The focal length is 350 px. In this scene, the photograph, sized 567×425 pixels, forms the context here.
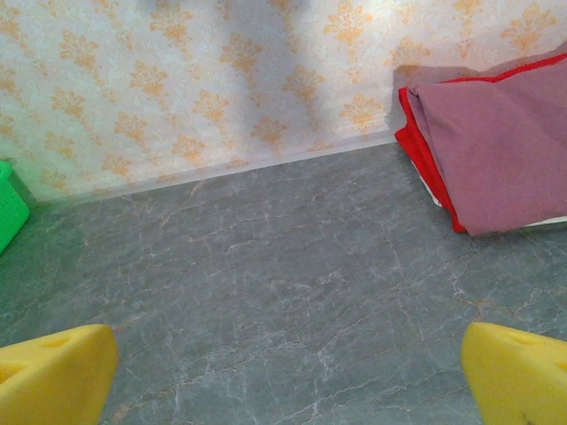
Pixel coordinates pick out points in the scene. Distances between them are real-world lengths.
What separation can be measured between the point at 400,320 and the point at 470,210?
12.7 centimetres

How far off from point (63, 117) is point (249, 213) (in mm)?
346

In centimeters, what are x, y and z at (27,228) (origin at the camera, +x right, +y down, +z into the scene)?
(-47.0, 3.5, 62.0)

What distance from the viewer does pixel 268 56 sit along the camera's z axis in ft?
1.516

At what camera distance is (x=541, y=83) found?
40.0 cm

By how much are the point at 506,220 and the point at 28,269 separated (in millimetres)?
652

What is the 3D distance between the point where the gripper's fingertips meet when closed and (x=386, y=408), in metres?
0.236

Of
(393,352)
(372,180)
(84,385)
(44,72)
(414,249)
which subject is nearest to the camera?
(84,385)

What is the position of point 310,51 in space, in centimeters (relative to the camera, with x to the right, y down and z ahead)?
(3.1, -20.8, 45.5)

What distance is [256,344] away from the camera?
34.5 centimetres

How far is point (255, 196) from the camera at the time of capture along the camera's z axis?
1.648 feet

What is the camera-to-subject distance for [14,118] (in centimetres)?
55.2

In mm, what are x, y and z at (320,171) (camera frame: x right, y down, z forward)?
(48, -55, 498)

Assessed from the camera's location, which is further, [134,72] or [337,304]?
[134,72]

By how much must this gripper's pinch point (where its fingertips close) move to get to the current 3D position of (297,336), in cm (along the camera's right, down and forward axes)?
(1.0, 8.9, 24.7)

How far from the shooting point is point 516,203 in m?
0.324

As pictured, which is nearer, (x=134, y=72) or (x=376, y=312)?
(x=376, y=312)

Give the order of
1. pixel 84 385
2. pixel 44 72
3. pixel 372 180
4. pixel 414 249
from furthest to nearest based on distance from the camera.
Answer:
pixel 44 72
pixel 372 180
pixel 414 249
pixel 84 385

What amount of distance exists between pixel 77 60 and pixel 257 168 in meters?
0.292

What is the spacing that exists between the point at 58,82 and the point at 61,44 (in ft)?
0.208

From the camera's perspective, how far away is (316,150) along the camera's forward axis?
54.5 cm

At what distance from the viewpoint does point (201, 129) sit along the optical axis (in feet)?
1.799

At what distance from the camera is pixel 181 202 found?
1.781 ft

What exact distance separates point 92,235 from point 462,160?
0.535 metres

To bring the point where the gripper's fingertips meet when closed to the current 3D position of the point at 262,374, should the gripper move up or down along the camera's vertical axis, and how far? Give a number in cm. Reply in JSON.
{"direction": "down", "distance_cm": 12.0}

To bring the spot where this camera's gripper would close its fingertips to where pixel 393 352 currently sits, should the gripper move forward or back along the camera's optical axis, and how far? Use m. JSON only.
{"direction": "forward", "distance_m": 0.211}

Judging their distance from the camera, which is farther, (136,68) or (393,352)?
(136,68)
